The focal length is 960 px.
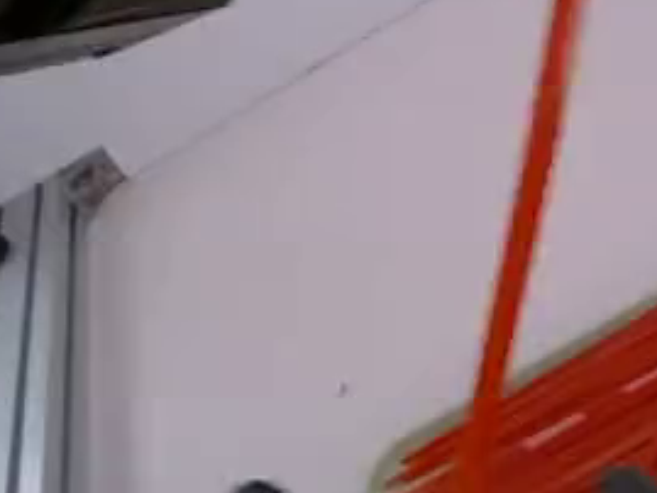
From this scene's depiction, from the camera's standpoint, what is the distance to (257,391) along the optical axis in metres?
0.570

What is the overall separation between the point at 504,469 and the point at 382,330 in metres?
0.133

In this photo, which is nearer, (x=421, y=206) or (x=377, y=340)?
(x=377, y=340)

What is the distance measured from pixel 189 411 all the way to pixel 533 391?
0.224 metres

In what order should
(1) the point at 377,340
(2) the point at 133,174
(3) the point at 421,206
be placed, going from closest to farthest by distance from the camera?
1. (1) the point at 377,340
2. (3) the point at 421,206
3. (2) the point at 133,174

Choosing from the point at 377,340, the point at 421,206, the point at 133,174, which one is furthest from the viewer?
the point at 133,174

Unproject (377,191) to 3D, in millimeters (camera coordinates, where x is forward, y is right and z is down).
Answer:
(642, 33, -37)

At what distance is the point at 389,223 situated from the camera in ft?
2.006

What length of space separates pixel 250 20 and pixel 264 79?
53 millimetres

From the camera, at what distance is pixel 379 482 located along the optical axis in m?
0.477

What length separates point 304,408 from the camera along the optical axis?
542 mm

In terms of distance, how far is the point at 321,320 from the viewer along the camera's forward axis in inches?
22.96

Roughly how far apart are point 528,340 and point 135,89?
0.426 m

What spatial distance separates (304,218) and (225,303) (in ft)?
0.256

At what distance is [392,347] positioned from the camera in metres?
0.537

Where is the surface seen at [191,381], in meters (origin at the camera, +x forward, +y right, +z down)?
(0.606, -0.082, 0.082)

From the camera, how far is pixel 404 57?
74.0 cm

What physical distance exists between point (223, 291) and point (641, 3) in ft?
1.135

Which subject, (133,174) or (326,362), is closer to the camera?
(326,362)

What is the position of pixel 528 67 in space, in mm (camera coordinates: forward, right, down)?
(651, 139, -125)

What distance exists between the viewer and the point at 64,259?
73.4 cm

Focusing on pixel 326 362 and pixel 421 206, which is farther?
pixel 421 206

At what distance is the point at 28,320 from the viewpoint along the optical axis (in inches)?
26.83
